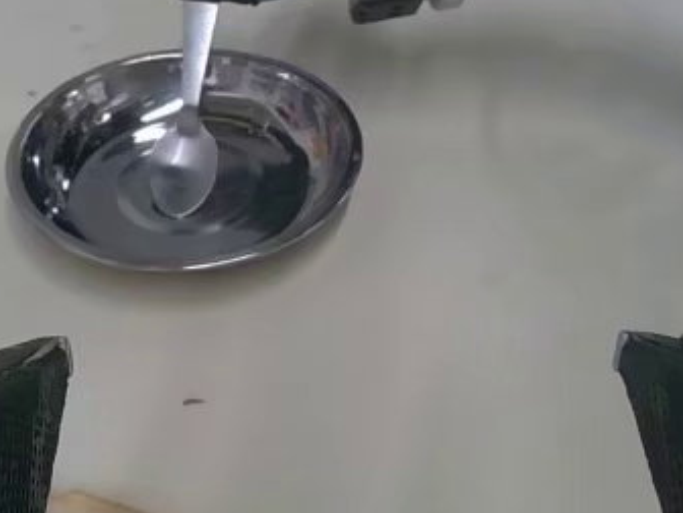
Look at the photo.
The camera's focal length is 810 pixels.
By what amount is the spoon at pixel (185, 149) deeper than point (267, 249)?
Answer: Around 0.051 m
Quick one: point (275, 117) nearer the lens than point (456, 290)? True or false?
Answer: False
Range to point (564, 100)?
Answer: Around 0.385 m
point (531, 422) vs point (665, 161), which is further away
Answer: Point (665, 161)
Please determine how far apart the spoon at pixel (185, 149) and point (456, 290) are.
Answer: Around 0.127 m
